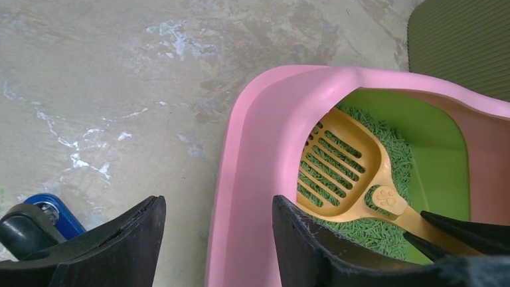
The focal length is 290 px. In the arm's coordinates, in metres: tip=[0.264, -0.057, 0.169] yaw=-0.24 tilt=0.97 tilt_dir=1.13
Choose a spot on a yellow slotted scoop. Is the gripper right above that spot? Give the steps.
Yellow slotted scoop: pixel (340, 141)
Spot straight below the gripper: (181, 193)
Gap right in the picture ≈ 0.145 m
Gap up in the picture ≈ 0.052 m
Picture right, in the arm's axes = (cos(yaw), sin(yaw)) = (cos(-0.24), sin(-0.24)) = (0.971, -0.238)
Picture up, in the arm's axes = (-sin(yaw), cos(yaw)) = (0.238, 0.971)
Move = gap right × picture right + gap up × picture up = 0.145 × (0.971, -0.238) + 0.052 × (0.238, 0.971) = (0.153, 0.016) m
New position = tip + move = (0.264, -0.057) + (0.153, 0.016) = (0.417, -0.041) m
Length of the move = √(0.153² + 0.016²) = 0.154 m
Lined up (within 0.02 m)? 0.154 ≥ 0.02, so no
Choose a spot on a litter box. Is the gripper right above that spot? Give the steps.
Litter box: pixel (450, 121)
Spot straight below the gripper: (181, 193)
Gap right in the picture ≈ 0.268 m
Gap up in the picture ≈ 0.077 m
Picture right, in the arm's axes = (cos(yaw), sin(yaw)) = (cos(-0.24), sin(-0.24)) = (0.971, -0.238)
Picture up, in the arm's axes = (-sin(yaw), cos(yaw)) = (0.238, 0.971)
Move = gap right × picture right + gap up × picture up = 0.268 × (0.971, -0.238) + 0.077 × (0.238, 0.971) = (0.279, 0.011) m
New position = tip + move = (0.264, -0.057) + (0.279, 0.011) = (0.543, -0.046) m
Length of the move = √(0.279² + 0.011²) = 0.279 m
Lined up (within 0.02 m)? 0.279 ≥ 0.02, so no
